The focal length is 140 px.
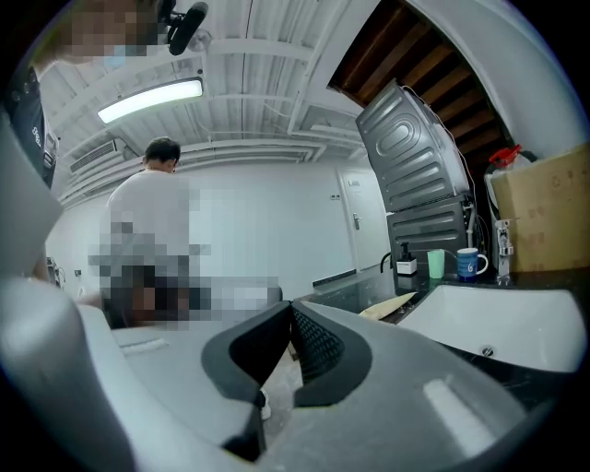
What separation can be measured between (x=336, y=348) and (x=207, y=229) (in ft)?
7.239

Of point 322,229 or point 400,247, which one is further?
point 322,229

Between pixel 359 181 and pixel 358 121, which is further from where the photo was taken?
pixel 359 181

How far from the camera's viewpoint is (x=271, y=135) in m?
1.950

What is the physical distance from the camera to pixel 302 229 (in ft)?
7.301

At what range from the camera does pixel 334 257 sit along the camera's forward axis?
2.310 metres

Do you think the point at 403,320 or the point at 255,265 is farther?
the point at 255,265

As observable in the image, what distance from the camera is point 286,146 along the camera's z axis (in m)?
1.951

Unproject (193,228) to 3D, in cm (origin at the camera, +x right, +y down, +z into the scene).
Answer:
(-148.2, -6.8, 179.6)

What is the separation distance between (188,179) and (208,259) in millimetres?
1320

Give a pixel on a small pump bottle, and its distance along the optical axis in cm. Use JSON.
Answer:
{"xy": [405, 262], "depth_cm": 47.7}

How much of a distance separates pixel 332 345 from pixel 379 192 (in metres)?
3.495

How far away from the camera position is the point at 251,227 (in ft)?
6.635

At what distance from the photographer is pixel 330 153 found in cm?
251.1

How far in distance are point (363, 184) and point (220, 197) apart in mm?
2758

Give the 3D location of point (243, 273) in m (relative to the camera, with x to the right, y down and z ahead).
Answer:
(-0.722, 0.586, 1.909)

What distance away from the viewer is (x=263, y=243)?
6.683 ft

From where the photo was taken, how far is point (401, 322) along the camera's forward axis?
0.778ft
